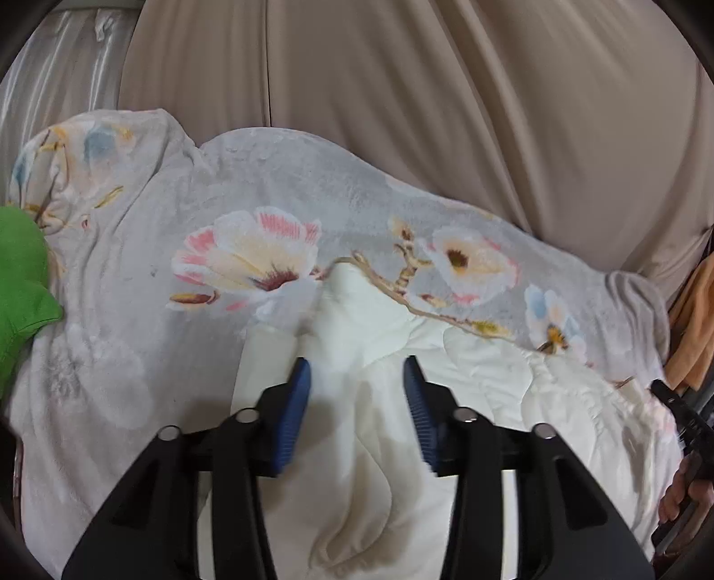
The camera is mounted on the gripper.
1. Distance from camera: which is greater, the spot at (563, 252) or the spot at (570, 353)?
A: the spot at (563, 252)
B: the spot at (570, 353)
A
2. How much more distant from the viewpoint is the spot at (227, 111) than the spot at (560, 342)?
A: 128 millimeters
B: 81 millimeters
C: 204 millimeters
D: 326 millimeters
B
3. How far is the spot at (445, 301) located from the spot at (370, 106)?
A: 358 millimeters
B: 615 millimeters
A
